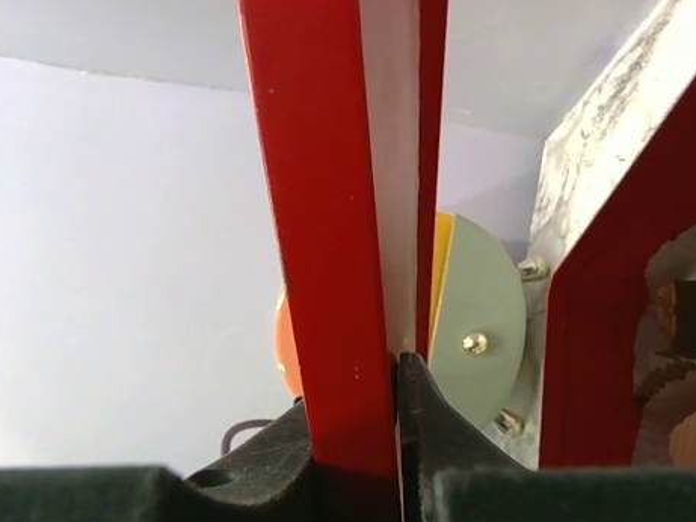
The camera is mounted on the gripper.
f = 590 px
Question: Please tell me the depth of pixel (x=678, y=183) as seen from the camera. Answer in meters. No need to be exact. Answer in JSON.
Answer: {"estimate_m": 0.22}

Question: What's the depth to pixel (x=52, y=439), in meters? No need to be exact. Answer in JSON.
Answer: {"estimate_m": 0.76}

Question: Give me the depth of pixel (x=369, y=424). Answer in meters. No need to be exact. Answer in JSON.
Answer: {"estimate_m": 0.08}

Question: Which of pixel (x=209, y=362) or pixel (x=532, y=104) is the shorter distance from the camera? Answer in JSON.
Answer: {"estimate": "pixel (x=532, y=104)"}

Question: In this picture, how far from the camera is pixel (x=521, y=183), in meters? No need to be exact. Answer in JSON.
Answer: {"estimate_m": 0.71}

Question: Tell me the distance between pixel (x=678, y=183) and pixel (x=369, y=424). Answer in meters. No need to be exact. Answer in JSON.
Answer: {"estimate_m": 0.19}

Question: distance from camera to pixel (x=284, y=214), in meters? No need to be exact. Answer in JSON.
Answer: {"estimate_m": 0.07}

Question: Measure the straight-line distance from pixel (x=52, y=439) to pixel (x=532, y=104). Answer in meters. No need to be exact. Answer in JSON.
Answer: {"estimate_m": 0.70}

